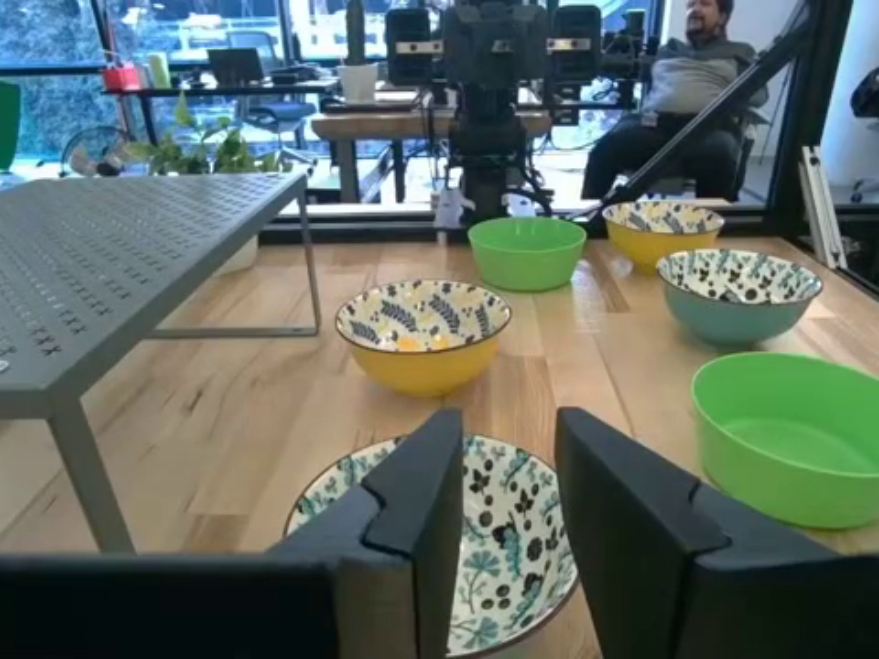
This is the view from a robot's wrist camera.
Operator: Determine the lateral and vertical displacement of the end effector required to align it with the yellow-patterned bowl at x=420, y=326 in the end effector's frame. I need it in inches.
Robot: left 1.6 inches, then down 3.8 inches
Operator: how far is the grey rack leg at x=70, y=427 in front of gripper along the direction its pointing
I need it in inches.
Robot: around 3.0 inches
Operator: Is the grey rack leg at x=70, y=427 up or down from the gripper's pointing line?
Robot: down
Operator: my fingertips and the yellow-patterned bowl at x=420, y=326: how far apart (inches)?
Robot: around 14.1 inches
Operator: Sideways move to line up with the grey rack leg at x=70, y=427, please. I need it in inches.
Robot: left 5.4 inches
